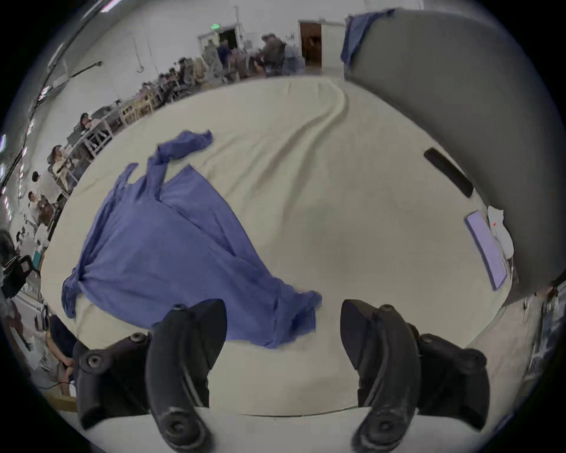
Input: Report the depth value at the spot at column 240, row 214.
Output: It's roughly 229 millimeters from the lens.
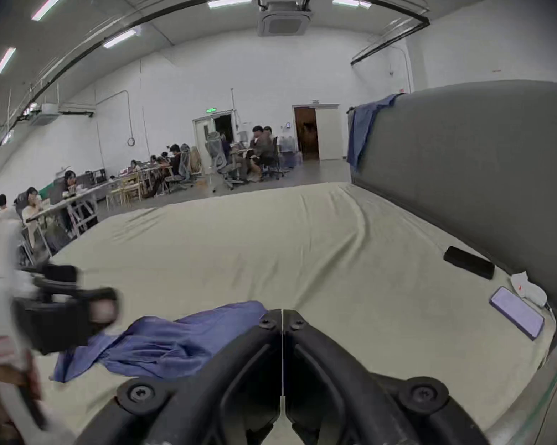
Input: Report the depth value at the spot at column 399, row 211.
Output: It's roughly 776 millimeters from the lens.
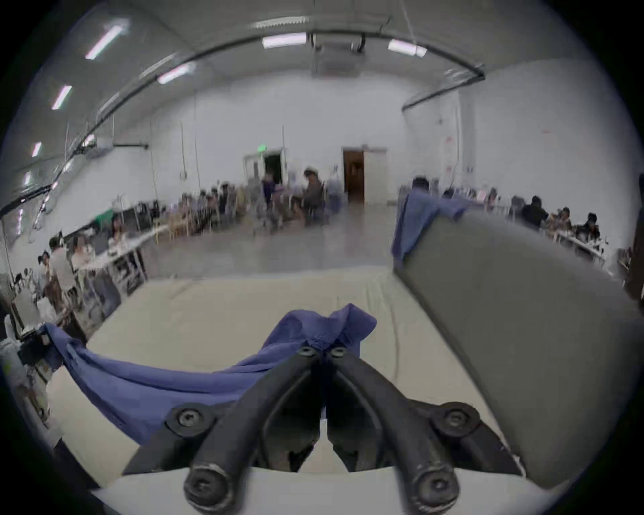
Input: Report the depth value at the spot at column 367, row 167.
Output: It's roughly 6376 millimeters from the lens.
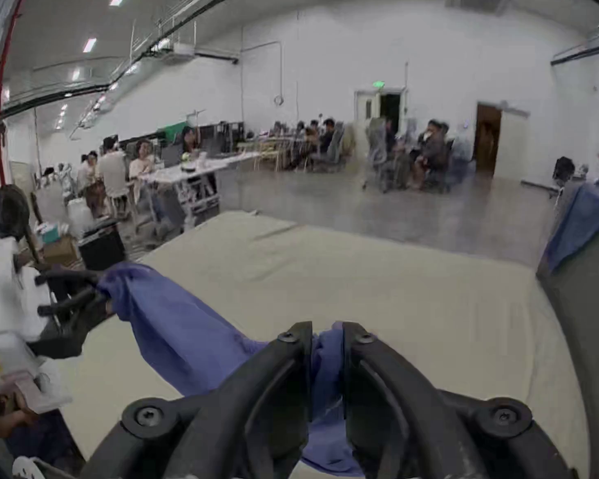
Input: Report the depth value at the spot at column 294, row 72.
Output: It's roughly 6417 millimeters from the lens.
